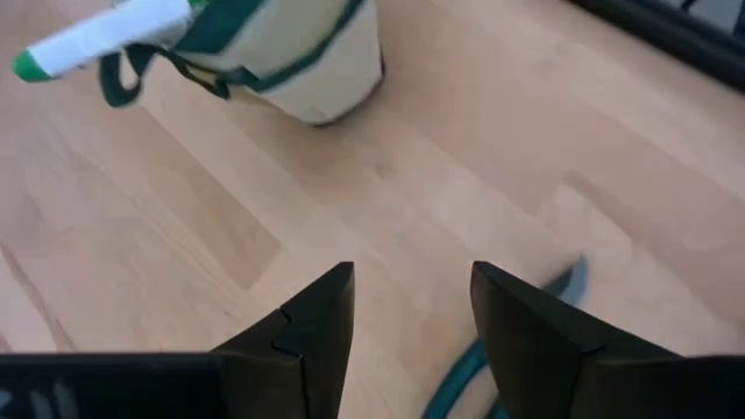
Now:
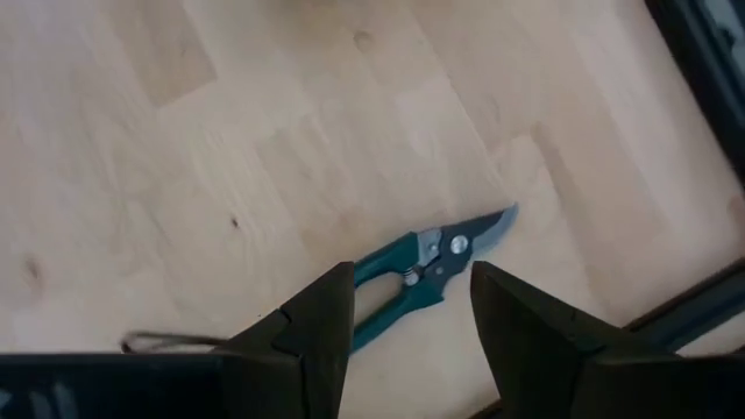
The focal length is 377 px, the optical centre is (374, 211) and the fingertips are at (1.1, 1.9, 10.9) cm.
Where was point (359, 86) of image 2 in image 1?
[396, 209]
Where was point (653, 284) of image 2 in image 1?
out of view
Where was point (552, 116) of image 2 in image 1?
[580, 161]
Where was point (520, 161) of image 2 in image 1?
[567, 211]
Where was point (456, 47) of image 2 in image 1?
[471, 146]
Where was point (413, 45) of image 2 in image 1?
[429, 158]
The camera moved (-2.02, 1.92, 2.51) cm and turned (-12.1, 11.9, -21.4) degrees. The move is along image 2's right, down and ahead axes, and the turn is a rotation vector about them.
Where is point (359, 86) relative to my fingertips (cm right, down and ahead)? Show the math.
In image 1: (396, 209)
Lens distortion: small
Without the rotation = (396, 209) rotated by (12.1, -11.9, 21.4) degrees = (333, 123)
Shift in y = 123 - 86 = 37 px
Pixels from centre = 123 - 211 = -88 px
Depth = (focal length * move down - pixels from centre * move ahead) / shift = (377 * 1.92 - (-88) * 2.51) / 37 = (723.84 - (-220.88)) / 37 = 944.72 / 37 = 25.5 cm
Right of the camera = (x - centre x) * depth / focal length = (359 - 374) * 25.5 / 377 = -1.0 cm
Down from the camera = (y - centre y) * depth / focal length = (86 - 211) * 25.5 / 377 = -8.5 cm
From the fingertips = (right, down, depth) - fingertips = (-1.0, -8.5, 25.5) - (1.1, 1.9, 10.9) = (-2.1, -10.4, 14.6) cm
Between the fingers? no
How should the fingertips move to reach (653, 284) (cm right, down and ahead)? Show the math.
In image 1: out of view, so can't triangulate
Estimated depth ~ 26.1 cm
Right of the camera ~ 19.6 cm
Down from the camera ~ 5.2 cm
From the fingertips = (right, down, depth) - fingertips = (19.6, 5.2, 26.1) - (1.1, 1.9, 10.9) = (18.5, 3.3, 15.2) cm
Between the fingers? no
